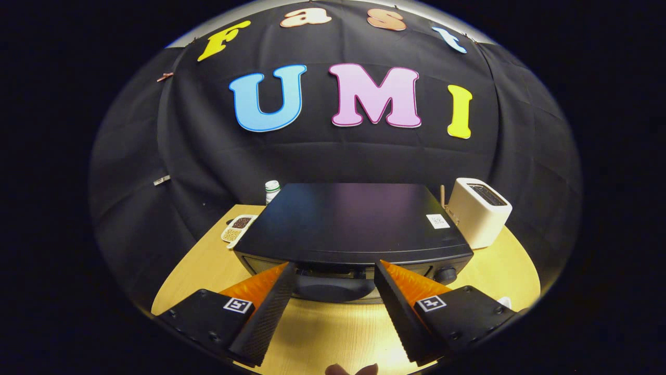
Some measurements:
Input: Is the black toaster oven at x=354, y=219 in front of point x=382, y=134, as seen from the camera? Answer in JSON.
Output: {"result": true}
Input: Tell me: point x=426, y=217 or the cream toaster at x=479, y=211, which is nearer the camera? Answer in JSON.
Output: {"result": "point x=426, y=217"}
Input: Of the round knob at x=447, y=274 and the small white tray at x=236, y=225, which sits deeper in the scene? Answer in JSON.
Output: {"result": "small white tray"}
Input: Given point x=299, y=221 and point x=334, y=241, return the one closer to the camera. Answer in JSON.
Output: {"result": "point x=334, y=241"}
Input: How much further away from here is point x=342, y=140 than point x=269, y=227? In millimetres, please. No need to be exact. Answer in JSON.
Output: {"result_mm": 415}
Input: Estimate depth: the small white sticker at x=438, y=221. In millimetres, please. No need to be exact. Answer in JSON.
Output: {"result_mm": 227}
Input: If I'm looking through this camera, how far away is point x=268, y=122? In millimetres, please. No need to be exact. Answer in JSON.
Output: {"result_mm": 605}
